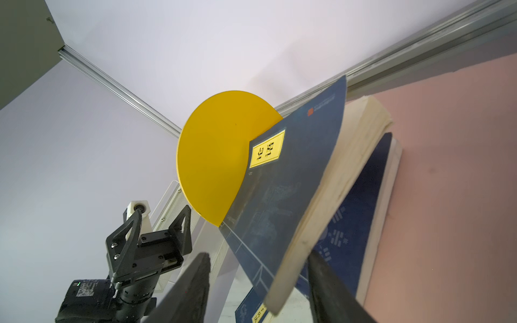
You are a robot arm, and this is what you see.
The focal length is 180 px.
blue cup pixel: Not in view.
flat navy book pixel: (369, 182)
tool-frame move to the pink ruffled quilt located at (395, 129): Not found.
